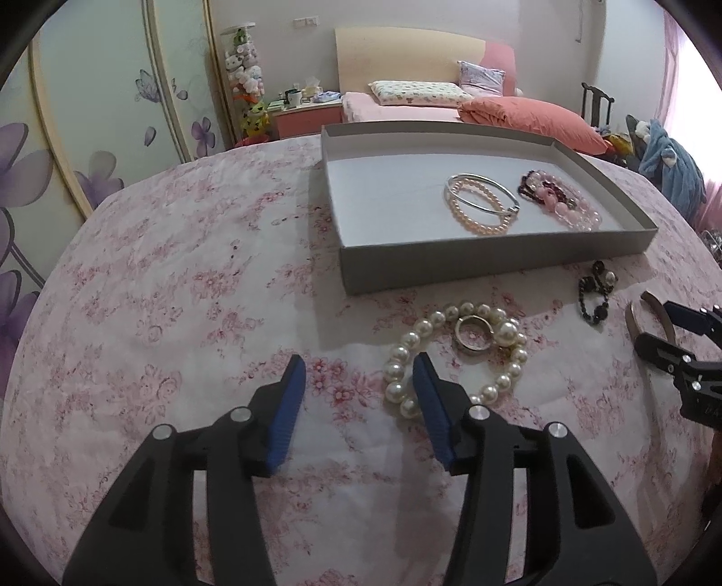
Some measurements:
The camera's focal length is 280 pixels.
Tell me how far into the scene the surface at [312, 414] sits, measured from the camera. Use centimeters. Answer: 11.4
How far does the camera sit from the surface at [479, 136] (centimeters)? Answer: 27.6
Farther one, the surface at [343, 174] or the surface at [372, 390]? Answer: surface at [343, 174]
What depth does the camera see the surface at [155, 391] at (centimeters)? Answer: 11.7
If I'm looking through this camera, how far away is the surface at [210, 136] (centimeters)? Answer: 142.0
Find the depth of the surface at [180, 345]. Use centimeters. Answer: 13.7
Judging from the image, how far is the surface at [312, 414] from the surface at [372, 390] (centimeters)? Answer: 2.9
The surface at [155, 391] from the surface at [210, 136], distance (centimeters)? Answer: 191.4
